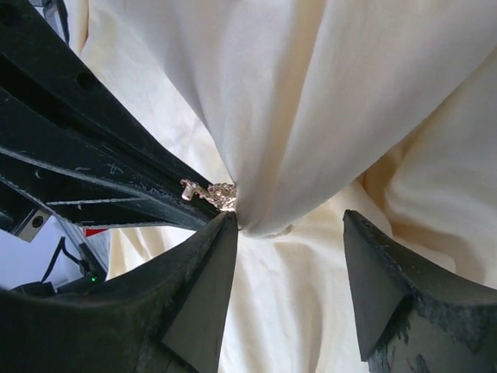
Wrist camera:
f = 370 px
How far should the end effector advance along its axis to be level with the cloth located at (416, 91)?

2.9 cm.

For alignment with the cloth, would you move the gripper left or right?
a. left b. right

b.

